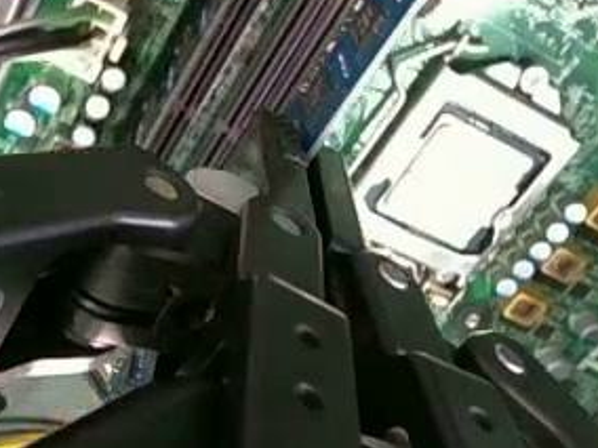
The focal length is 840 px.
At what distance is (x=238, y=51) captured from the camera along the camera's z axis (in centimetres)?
20.6

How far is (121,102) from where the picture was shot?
20.8 cm

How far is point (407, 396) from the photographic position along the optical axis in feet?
0.337

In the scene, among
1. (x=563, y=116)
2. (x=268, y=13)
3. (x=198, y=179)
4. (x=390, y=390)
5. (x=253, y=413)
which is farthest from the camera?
(x=563, y=116)

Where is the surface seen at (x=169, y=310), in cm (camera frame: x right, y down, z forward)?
(-1.8, 1.2, 11.4)

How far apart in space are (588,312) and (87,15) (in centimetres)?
17.7

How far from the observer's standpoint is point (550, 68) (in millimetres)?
222

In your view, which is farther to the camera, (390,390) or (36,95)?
(36,95)

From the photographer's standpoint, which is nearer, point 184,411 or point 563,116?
point 184,411

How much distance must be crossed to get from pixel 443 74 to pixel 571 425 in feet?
0.384

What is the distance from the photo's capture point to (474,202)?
0.236m

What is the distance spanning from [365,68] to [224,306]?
0.083m

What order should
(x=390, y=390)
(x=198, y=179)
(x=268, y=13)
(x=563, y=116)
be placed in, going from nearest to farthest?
(x=390, y=390) → (x=198, y=179) → (x=268, y=13) → (x=563, y=116)

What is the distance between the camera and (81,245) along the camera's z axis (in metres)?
0.102

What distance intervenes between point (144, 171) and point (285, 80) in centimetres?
10.0

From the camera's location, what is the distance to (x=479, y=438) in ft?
0.306

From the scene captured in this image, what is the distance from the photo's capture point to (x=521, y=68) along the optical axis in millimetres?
219

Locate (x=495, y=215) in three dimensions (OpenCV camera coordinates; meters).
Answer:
(0.054, -0.002, 0.238)

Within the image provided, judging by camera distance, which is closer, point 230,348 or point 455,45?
point 230,348

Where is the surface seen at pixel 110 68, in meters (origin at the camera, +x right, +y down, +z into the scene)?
(-0.046, -0.038, 0.200)

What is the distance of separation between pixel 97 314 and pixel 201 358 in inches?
0.65

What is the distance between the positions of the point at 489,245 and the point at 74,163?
0.517 ft

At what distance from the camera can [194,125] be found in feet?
0.705
